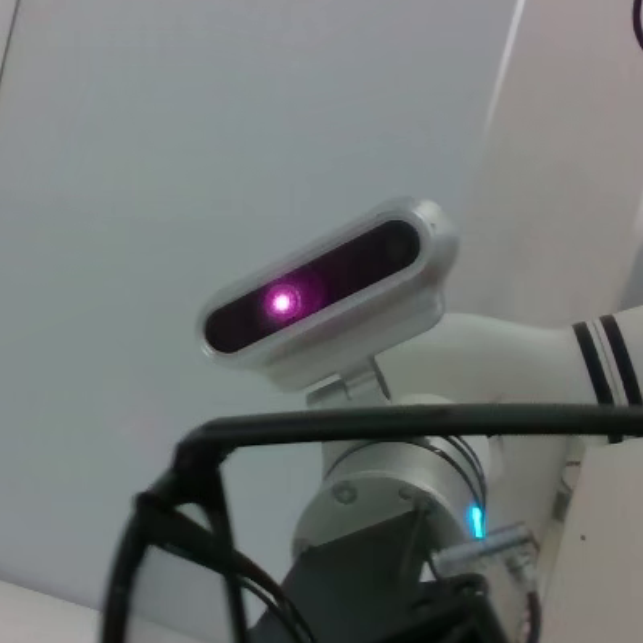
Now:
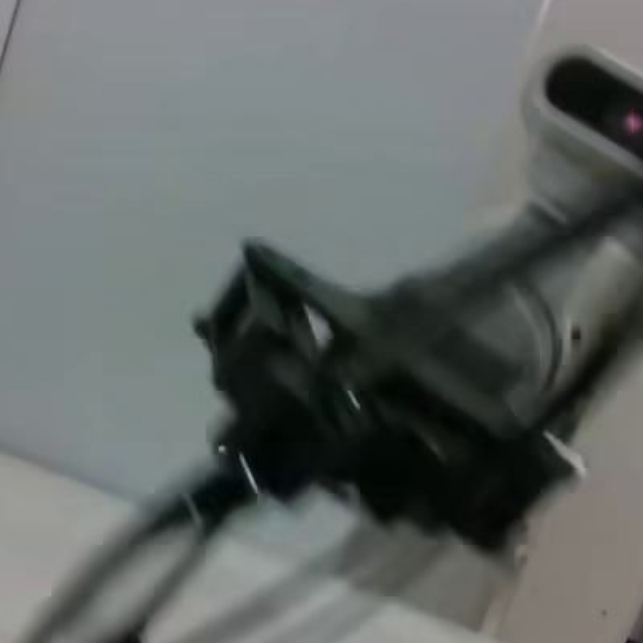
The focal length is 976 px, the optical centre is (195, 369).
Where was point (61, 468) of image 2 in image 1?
[53, 588]
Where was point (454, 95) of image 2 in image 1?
[411, 194]
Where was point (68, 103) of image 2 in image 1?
[38, 226]
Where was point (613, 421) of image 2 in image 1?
[606, 489]
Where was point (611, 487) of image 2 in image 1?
[612, 556]
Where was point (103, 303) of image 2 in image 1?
[85, 417]
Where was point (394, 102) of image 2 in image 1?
[354, 204]
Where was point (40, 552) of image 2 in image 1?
out of view
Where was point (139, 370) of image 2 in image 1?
[125, 482]
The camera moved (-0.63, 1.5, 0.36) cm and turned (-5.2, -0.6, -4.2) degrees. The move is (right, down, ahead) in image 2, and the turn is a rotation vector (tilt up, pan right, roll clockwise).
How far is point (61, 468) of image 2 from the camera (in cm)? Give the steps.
Match in image 1: (53, 588)
Lens distortion: small
Corrected for the turn = (53, 588) rotated by (5.2, 0.6, 4.2) degrees = (53, 486)
Shift in y = 486 − 468 = 18 px
Pixels from centre = 486 − 369 = 117 px
Depth = (focal length × move down − pixels from centre × move ahead) ÷ shift = (976 × 1.5 − 117 × 0.36) ÷ 18 = (1464 − 42.12) ÷ 18 = 1421.88 ÷ 18 = 79.0 cm
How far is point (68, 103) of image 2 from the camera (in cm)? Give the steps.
Match in image 1: (38, 226)
Lens distortion: small
Corrected for the turn = (38, 226) rotated by (5.2, 0.6, 4.2) degrees = (60, 123)
Shift in y = 123 − 103 = 20 px
Pixels from centre = 123 − 369 = -246 px
Depth = (focal length × move down − pixels from centre × move ahead) ÷ shift = (976 × 1.5 − (-246) × 0.36) ÷ 20 = (1464 − (-88.56)) ÷ 20 = 1552.56 ÷ 20 = 77.6 cm
